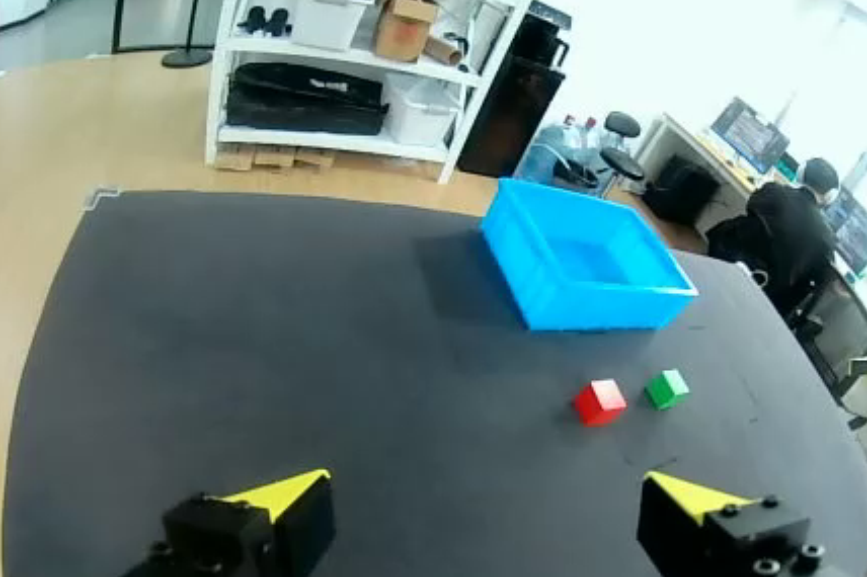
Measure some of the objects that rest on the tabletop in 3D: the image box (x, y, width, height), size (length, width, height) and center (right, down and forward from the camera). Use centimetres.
1. red cube: [573, 379, 53, 46]; [3.7, 3.1, 2.8]; [14.3, 10.3, 34.5] cm

